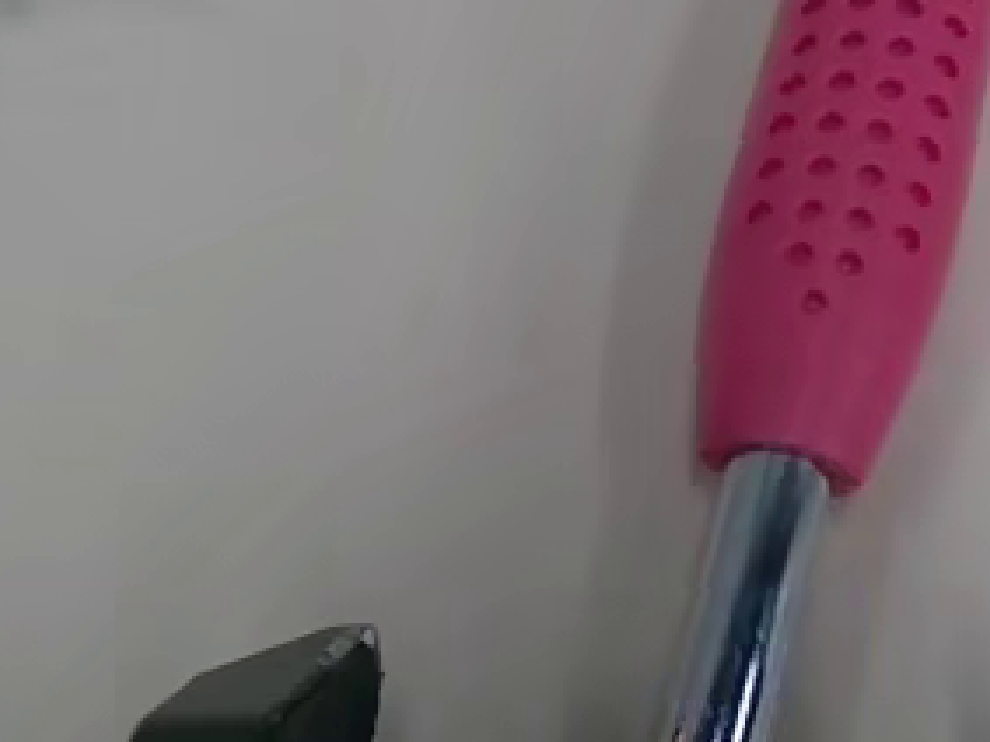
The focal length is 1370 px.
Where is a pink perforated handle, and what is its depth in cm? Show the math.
Position in the image: (830, 260)
Opposite edges: (771, 50), (982, 99)
Apparent size = √((982 - 771)² + (99 - 50)²) = 217 px
Real size ≈ 2.0 cm
Depth = focal length · real size / apparent size = 1370 · 2.0 / 217 = 12.6 cm
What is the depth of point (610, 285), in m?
0.129
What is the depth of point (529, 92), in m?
0.138
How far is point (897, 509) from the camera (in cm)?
12.0
